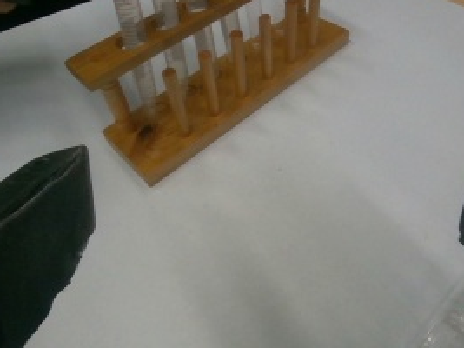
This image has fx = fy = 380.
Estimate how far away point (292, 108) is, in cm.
32.1
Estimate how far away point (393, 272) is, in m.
0.218
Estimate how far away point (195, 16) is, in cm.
27.5
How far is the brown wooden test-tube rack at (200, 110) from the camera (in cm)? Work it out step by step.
Physical size ≈ 19.0 cm
Opposite edges: (117, 117), (318, 7)
Size in the image = √((318 − 117)² + (117 − 7)²) = 229 px
Depth = focal length × physical size ÷ size in the image = 380 × 19.0 ÷ 229 = 31.5 cm
